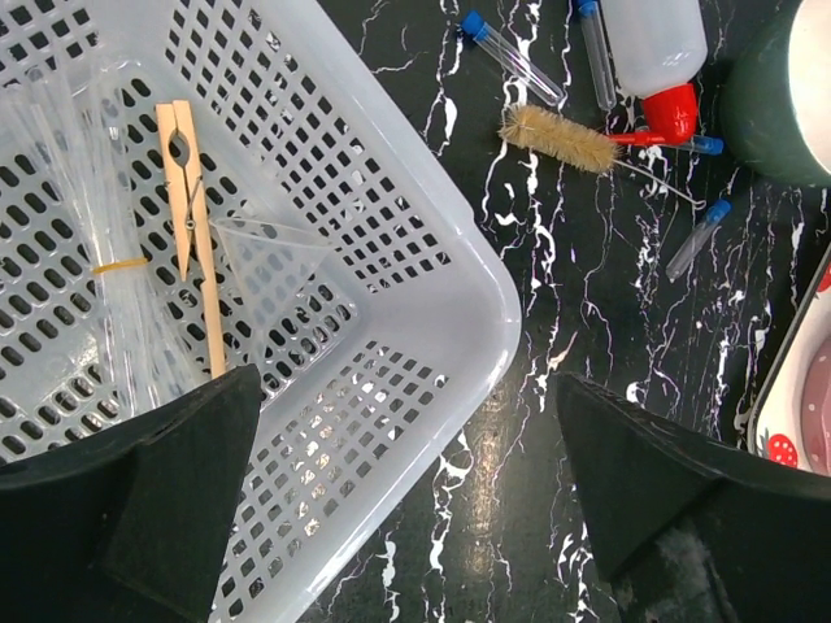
Where should a robot be, right or left of the red cap at (670, 110), to push it away from the side edge of the picture it's nearest?
right
If the image were rotated by four quarter turns, would the red cap at (670, 110) sit on the left or right?
right
